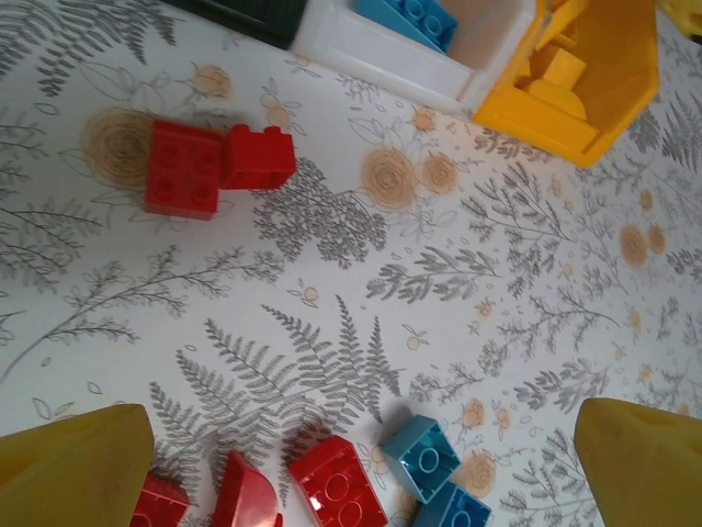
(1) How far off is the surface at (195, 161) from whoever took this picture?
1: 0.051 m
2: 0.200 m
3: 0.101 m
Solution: 2
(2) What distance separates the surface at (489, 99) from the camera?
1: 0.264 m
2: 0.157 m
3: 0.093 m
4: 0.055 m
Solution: 1
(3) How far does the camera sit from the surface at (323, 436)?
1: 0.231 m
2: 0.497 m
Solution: 1
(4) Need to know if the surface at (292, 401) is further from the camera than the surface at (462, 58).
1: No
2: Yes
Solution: 1
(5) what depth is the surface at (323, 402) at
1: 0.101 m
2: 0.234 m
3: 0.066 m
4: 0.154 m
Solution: 2
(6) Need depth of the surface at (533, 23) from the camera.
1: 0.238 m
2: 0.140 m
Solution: 1
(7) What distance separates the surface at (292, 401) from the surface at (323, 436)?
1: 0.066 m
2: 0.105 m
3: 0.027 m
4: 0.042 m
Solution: 3
